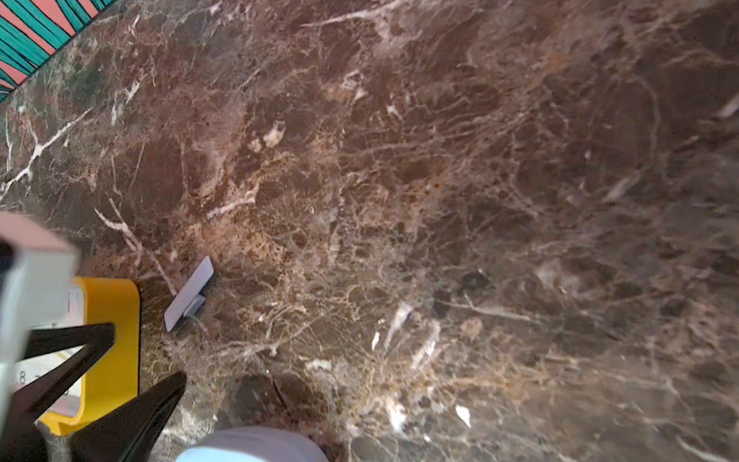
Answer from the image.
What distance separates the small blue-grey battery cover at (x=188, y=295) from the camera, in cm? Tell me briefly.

Maybe 24.6 cm.

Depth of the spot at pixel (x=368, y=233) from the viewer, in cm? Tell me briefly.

Depth: 20.7 cm.

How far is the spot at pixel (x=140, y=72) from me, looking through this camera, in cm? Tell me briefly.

That's 30.3 cm.

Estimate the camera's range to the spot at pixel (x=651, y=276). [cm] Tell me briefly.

16.5 cm, roughly.

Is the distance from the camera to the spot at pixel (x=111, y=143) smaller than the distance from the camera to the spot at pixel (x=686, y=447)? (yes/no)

No

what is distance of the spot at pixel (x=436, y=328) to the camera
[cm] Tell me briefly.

18.7 cm, roughly.

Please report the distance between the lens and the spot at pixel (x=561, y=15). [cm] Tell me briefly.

Roughly 19.3 cm from the viewpoint.

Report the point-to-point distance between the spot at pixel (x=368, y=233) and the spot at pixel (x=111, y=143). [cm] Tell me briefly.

It comes to 25.2 cm.

